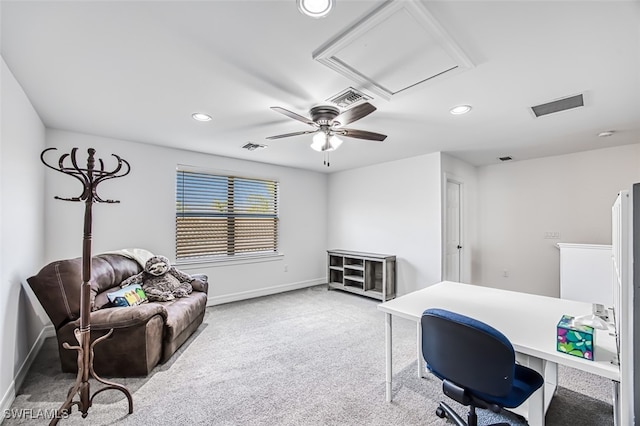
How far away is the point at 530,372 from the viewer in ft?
5.21

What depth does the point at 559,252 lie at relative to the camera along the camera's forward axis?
4340 millimetres

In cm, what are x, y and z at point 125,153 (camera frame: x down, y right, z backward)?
(-78, -253, -368)

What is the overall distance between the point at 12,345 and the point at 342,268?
420 cm

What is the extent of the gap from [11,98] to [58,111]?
0.71m

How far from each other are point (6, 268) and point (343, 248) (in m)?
4.64

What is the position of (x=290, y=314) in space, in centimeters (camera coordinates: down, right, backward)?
(144, -42, -402)

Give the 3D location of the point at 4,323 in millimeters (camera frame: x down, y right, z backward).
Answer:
(774, -2209, -1979)

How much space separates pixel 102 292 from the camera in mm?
2771

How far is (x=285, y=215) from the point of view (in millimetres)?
5383

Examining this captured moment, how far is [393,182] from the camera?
4.90 metres

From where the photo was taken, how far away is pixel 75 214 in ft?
11.1

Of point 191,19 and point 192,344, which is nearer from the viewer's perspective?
point 191,19

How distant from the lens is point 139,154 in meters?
3.80

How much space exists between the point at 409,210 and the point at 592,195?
8.25 feet

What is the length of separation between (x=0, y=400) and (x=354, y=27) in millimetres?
3152

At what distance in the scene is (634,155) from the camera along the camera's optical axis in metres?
3.73

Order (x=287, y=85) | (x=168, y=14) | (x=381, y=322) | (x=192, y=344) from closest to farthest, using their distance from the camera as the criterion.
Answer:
1. (x=168, y=14)
2. (x=287, y=85)
3. (x=192, y=344)
4. (x=381, y=322)

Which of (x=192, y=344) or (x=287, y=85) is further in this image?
(x=192, y=344)

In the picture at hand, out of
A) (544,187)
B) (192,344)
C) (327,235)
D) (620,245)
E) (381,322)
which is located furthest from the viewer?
(327,235)

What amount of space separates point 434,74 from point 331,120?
92 centimetres

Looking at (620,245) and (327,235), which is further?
(327,235)

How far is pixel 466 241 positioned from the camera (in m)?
5.00
